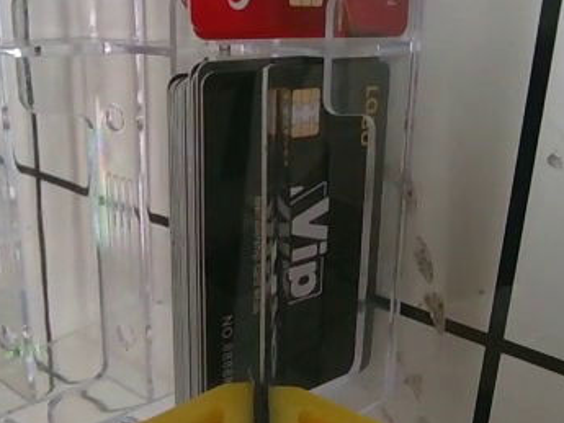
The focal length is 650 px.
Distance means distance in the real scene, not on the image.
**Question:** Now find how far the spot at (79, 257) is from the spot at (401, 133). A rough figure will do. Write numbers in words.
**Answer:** sixteen centimetres

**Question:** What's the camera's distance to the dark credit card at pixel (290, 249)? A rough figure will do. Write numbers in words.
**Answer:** sixteen centimetres

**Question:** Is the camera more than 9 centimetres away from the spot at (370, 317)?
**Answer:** yep

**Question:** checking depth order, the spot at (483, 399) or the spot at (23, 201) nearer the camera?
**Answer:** the spot at (483, 399)

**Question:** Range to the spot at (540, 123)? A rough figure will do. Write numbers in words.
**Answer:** fourteen centimetres

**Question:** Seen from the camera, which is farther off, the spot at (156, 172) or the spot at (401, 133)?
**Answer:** the spot at (156, 172)

